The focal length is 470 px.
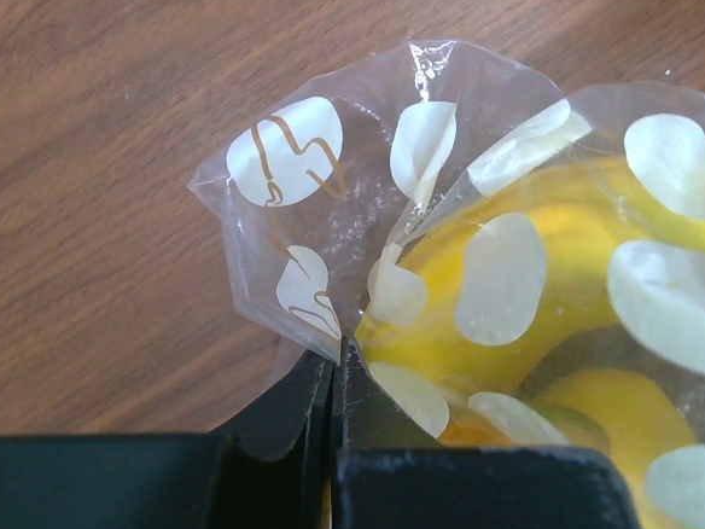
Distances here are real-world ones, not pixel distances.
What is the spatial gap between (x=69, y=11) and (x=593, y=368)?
0.216 m

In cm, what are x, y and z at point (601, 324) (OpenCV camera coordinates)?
(7.5, 1.8, 13.9)

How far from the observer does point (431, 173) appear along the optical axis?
158mm

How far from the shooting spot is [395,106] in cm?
16.9

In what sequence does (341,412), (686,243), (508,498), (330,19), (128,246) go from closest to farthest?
1. (508,498)
2. (341,412)
3. (686,243)
4. (330,19)
5. (128,246)

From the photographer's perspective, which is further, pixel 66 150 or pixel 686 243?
pixel 66 150

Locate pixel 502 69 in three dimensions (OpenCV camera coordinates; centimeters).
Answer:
(5.4, -7.0, 16.7)

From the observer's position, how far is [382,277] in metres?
0.149

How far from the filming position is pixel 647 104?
0.162 metres

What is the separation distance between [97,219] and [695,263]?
21.2 centimetres

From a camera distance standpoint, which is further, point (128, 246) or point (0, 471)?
point (128, 246)

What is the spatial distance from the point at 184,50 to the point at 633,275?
17.0cm

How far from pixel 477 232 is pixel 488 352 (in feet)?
0.121

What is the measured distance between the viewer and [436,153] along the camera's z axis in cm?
16.0

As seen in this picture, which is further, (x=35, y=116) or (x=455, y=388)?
(x=35, y=116)

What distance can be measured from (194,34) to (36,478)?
173 mm

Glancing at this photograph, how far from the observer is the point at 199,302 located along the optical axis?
194 millimetres

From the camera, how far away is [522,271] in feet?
0.462

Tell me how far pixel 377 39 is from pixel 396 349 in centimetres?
10.9

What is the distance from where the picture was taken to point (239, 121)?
0.579 feet

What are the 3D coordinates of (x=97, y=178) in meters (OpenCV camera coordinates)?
(-0.099, -0.034, 0.184)

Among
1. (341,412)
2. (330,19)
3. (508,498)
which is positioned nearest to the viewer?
(508,498)

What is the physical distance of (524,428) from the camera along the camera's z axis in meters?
0.137
